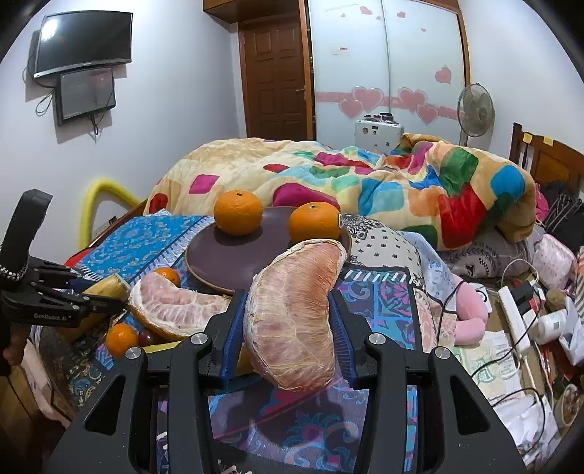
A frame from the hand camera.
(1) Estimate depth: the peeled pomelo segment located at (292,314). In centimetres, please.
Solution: 10.0
